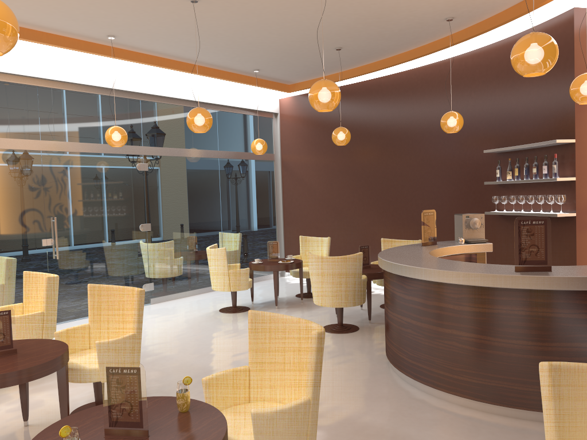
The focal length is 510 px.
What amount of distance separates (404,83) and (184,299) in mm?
5320

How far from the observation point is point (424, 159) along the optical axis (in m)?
8.46

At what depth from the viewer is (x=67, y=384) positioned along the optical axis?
3.66 meters

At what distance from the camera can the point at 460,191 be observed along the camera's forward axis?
7.91 meters

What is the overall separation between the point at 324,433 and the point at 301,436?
3.82 feet

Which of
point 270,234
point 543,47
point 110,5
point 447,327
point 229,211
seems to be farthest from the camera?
point 270,234

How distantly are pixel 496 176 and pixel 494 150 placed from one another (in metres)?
0.49

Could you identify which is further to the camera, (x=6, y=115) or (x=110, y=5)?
(x=6, y=115)

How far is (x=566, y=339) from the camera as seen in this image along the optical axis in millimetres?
3629

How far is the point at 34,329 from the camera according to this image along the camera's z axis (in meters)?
5.00

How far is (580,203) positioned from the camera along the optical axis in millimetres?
6012

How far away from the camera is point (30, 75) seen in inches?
274

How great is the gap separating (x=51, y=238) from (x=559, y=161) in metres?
6.87

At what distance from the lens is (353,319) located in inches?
275

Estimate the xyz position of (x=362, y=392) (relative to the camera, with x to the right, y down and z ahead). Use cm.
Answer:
(60, 150, 442)

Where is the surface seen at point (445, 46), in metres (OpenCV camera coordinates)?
(2.25, -2.57, 7.52)

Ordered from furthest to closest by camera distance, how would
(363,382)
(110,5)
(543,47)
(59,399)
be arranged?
(110,5), (363,382), (59,399), (543,47)

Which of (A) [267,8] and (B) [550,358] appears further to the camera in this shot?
(A) [267,8]

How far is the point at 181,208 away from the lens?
8985 millimetres

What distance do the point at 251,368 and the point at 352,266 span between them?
10.4 feet

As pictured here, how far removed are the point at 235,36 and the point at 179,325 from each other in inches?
162

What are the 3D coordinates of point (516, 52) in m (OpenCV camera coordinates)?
(1.51, -1.13, 3.43)

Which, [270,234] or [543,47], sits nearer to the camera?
[543,47]
